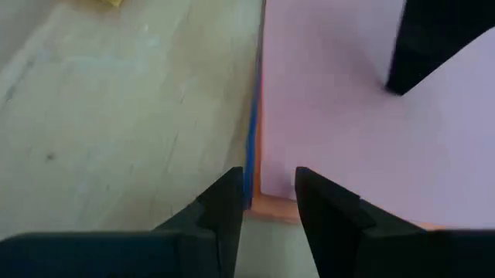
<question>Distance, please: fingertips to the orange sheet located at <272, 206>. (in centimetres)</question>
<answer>1.5 centimetres</answer>
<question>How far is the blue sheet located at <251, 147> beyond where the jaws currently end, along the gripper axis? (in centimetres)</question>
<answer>1.7 centimetres</answer>
